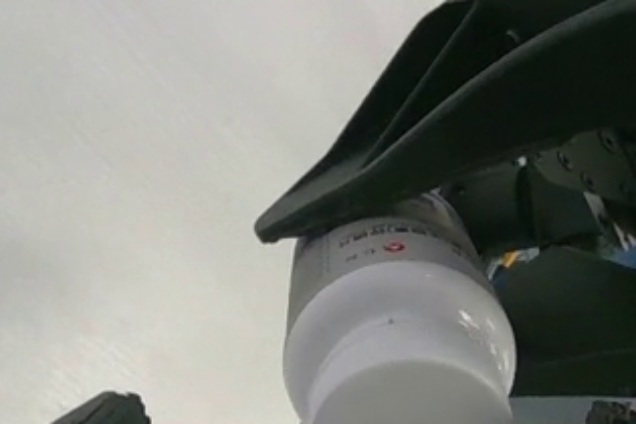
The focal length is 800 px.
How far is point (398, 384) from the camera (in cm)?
14.2
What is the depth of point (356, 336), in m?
0.150
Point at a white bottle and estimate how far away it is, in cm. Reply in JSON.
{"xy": [402, 346], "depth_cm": 14.2}
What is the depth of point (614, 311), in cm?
19.6
